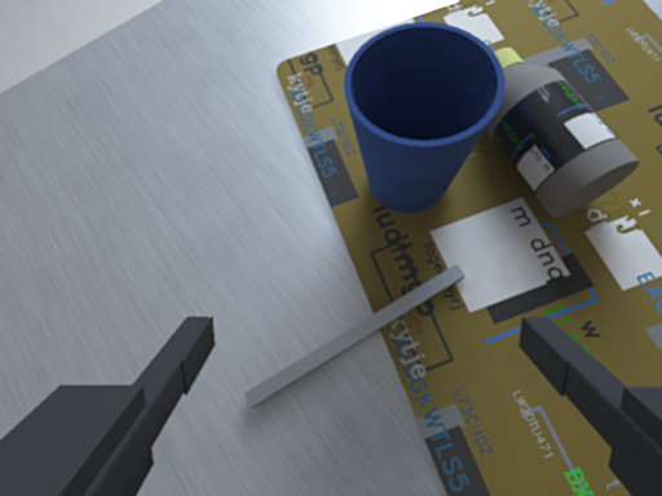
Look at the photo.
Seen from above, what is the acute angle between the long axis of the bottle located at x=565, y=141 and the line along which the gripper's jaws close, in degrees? about 65°
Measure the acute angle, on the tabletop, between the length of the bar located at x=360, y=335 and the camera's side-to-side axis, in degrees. about 30°
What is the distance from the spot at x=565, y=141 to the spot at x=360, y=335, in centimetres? about 15.0 cm
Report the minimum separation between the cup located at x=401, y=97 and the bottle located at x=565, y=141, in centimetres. about 2.4 cm
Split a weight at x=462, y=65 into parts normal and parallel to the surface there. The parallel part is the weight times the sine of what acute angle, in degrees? about 82°
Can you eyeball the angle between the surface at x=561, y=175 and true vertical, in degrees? about 38°
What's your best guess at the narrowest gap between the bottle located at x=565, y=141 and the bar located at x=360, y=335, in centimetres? about 5.9 cm
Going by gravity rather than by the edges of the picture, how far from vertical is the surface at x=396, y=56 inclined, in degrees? about 7°
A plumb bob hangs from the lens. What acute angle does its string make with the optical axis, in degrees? about 22°
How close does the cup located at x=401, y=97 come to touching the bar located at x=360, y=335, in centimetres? about 4.0 cm
